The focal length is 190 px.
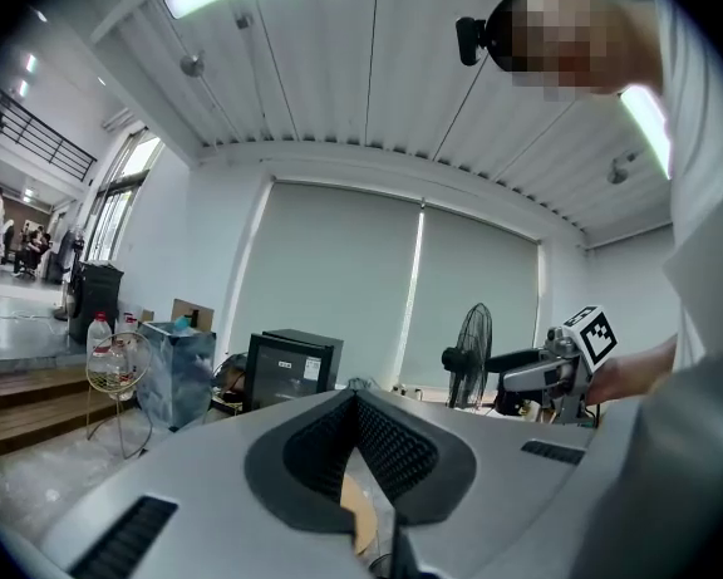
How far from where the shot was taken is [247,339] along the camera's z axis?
1659 mm

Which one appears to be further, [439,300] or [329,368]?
[439,300]

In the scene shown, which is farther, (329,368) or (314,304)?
(314,304)

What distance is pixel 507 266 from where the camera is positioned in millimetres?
1968

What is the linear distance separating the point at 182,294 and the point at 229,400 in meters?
1.25

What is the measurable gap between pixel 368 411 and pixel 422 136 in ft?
6.99

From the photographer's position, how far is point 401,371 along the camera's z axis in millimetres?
1726

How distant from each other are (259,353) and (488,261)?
2.34m

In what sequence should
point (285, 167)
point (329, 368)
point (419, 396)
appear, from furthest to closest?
point (285, 167)
point (419, 396)
point (329, 368)

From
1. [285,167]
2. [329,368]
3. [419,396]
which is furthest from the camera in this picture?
[285,167]

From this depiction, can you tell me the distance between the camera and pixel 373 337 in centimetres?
175.8

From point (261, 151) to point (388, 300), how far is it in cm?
209.7

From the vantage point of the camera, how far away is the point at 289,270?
177.8 centimetres

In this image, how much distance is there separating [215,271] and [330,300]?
3.840ft

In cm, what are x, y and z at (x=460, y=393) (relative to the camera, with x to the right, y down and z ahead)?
(66.1, 68.9, 108.5)

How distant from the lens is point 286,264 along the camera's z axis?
178.5 centimetres

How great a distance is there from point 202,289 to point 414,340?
2.14 metres

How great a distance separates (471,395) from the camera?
3.515ft

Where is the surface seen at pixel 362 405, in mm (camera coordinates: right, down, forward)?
(1, 64, 94)

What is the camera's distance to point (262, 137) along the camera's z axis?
5.398 feet

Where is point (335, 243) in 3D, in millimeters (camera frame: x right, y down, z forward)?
(-253, -462, 1845)

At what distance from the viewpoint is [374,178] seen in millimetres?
1854

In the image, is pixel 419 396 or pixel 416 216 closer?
pixel 419 396
